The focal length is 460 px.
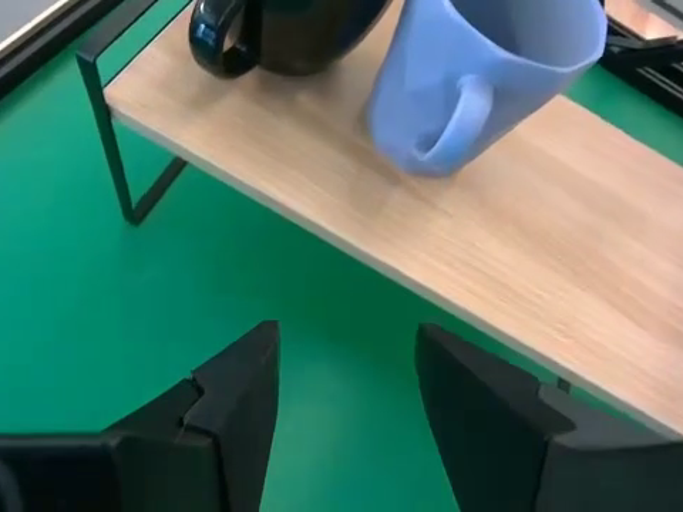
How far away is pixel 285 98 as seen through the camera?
0.268 meters

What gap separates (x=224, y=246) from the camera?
374mm

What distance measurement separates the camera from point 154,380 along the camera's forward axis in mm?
320

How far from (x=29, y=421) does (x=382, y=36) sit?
349mm

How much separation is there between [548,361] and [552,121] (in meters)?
0.175

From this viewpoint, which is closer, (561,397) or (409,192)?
(561,397)

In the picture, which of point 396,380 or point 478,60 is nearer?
point 478,60

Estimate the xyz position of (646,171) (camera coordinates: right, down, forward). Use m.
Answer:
(0.218, -0.061, 0.346)

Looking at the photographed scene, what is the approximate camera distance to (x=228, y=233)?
1.246 ft

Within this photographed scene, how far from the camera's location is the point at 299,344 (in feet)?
1.193

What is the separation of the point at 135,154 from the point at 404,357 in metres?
0.284

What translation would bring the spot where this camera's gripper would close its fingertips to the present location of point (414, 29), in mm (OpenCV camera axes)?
(30, -121, 98)

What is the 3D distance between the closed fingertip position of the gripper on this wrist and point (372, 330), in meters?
0.282

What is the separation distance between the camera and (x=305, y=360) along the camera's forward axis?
0.360 m

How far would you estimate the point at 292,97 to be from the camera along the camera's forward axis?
27.0 centimetres

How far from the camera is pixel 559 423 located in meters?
0.063

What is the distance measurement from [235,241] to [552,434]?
341mm

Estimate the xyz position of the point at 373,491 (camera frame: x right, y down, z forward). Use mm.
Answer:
(23, 173, 338)

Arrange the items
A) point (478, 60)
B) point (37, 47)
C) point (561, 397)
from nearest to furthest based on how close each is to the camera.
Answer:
1. point (561, 397)
2. point (478, 60)
3. point (37, 47)

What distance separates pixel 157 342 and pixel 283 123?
0.186 m

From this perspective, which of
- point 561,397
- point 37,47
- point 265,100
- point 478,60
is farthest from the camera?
point 37,47

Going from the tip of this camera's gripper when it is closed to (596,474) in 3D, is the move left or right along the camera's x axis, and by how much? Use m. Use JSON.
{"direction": "right", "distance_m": 0.026}

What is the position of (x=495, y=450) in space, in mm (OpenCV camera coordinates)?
(23, 30, 72)

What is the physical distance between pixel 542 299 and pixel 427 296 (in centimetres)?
6.9

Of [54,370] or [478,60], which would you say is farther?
[54,370]

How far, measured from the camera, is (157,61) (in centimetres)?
24.9

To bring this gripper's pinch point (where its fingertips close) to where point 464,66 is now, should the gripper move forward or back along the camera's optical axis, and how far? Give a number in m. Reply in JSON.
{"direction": "forward", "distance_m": 0.088}
